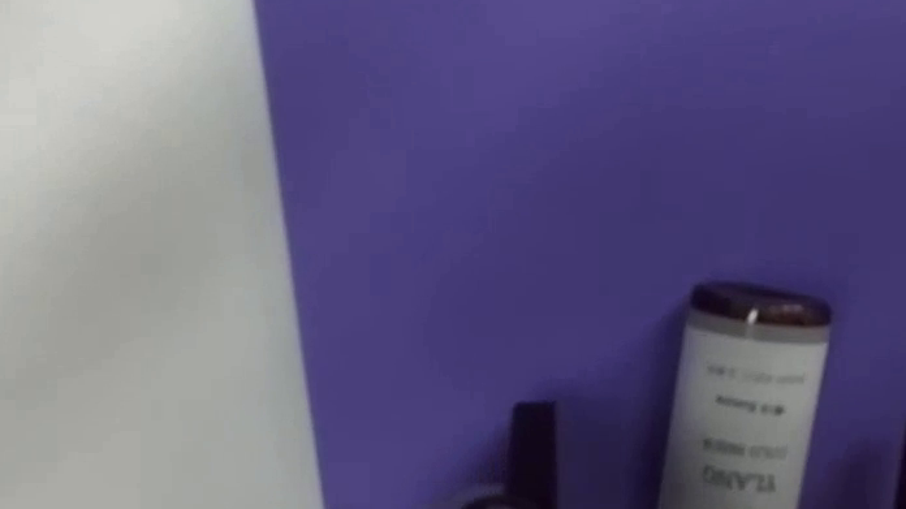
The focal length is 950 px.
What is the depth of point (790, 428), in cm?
15.6
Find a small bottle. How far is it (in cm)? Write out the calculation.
Pixel: (738, 479)
Endpoints: (666, 454), (801, 479)
Size in pixels = sqrt((801 - 666)^2 + (479 - 454)^2) = 137 px
True size: about 2.3 cm
Distance from the camera = focal length * true size / size in pixels = 950 * 2.3 / 137 = 15.9 cm
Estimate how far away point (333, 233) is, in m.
0.17
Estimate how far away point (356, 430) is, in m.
0.17
